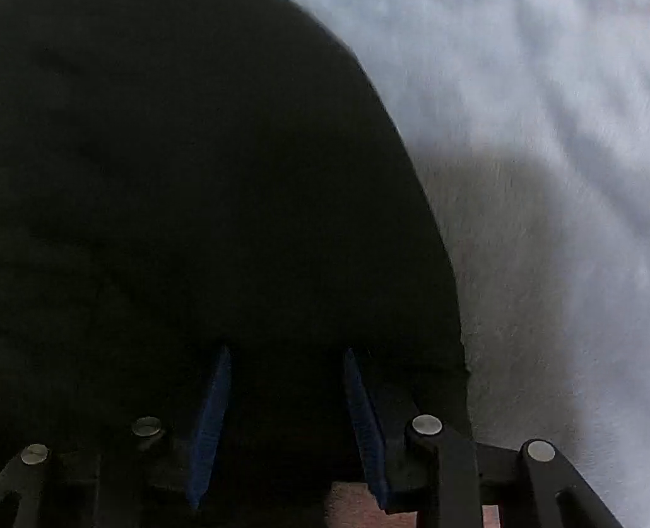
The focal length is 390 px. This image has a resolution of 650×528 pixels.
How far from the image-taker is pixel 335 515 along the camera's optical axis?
107mm

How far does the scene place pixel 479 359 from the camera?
0.109 metres

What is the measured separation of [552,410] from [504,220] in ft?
0.208

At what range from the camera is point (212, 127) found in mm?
137

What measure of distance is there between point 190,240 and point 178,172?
0.089 ft

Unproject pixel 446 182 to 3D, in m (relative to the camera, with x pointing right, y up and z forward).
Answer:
(0.041, 0.027, 0.122)

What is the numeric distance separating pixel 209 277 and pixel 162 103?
0.076 m

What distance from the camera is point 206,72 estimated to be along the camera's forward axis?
141 mm

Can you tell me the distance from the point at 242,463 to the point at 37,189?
0.452 feet

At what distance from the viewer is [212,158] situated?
5.30 inches

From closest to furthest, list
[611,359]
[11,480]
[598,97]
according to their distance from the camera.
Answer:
[11,480]
[611,359]
[598,97]

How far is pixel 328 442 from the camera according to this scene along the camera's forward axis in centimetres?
11.4

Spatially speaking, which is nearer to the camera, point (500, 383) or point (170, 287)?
point (500, 383)

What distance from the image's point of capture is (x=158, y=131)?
5.34 inches

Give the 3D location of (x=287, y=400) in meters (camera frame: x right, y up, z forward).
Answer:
(-0.012, -0.045, 0.121)

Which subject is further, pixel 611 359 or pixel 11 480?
pixel 611 359

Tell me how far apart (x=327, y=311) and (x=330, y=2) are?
132 mm

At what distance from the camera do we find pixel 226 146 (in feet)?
0.444

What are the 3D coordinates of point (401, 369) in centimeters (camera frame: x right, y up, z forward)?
(2.4, -3.3, 11.5)

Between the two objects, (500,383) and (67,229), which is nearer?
(500,383)

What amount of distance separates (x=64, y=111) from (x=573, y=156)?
21.3 cm

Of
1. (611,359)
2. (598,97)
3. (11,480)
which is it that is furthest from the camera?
(598,97)

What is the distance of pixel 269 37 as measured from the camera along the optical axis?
147 millimetres
